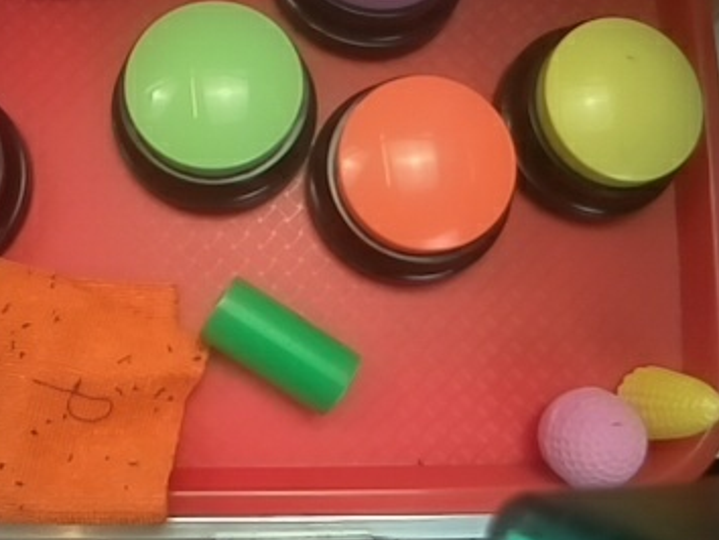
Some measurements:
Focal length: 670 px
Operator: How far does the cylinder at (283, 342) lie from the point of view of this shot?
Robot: Roughly 0.260 m
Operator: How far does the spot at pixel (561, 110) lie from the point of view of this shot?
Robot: Roughly 0.289 m
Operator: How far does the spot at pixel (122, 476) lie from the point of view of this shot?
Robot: Roughly 0.240 m
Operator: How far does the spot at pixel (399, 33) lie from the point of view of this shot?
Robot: Roughly 0.303 m
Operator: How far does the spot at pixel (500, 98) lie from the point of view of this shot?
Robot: Roughly 0.316 m
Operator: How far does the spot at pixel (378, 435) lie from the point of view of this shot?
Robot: Roughly 0.288 m
